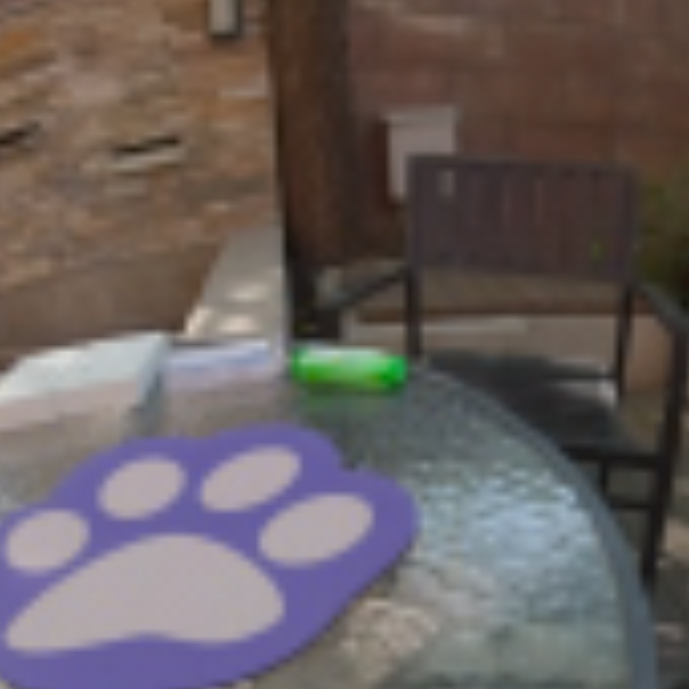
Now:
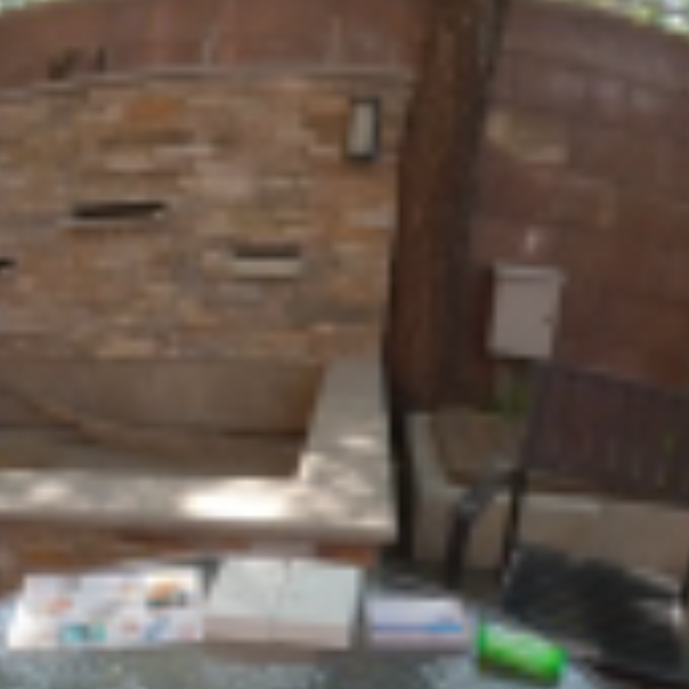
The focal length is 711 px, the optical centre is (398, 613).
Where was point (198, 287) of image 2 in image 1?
[83, 196]
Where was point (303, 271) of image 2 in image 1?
[186, 156]
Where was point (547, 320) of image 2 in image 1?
[448, 158]
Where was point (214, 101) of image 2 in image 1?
[71, 18]
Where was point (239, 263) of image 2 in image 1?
[120, 162]
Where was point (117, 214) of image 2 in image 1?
out of view
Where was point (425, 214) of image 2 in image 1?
[300, 75]
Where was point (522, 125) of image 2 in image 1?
out of view
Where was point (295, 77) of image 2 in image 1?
out of view
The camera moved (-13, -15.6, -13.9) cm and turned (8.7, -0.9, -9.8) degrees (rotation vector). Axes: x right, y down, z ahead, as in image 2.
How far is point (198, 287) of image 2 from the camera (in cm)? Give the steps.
Match in image 1: (83, 196)
Lens distortion: too large to triangulate
Depth by eye: about 297.3 cm
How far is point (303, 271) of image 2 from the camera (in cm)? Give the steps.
Match in image 1: (186, 156)
Lens distortion: too large to triangulate
Depth by eye: about 296.2 cm
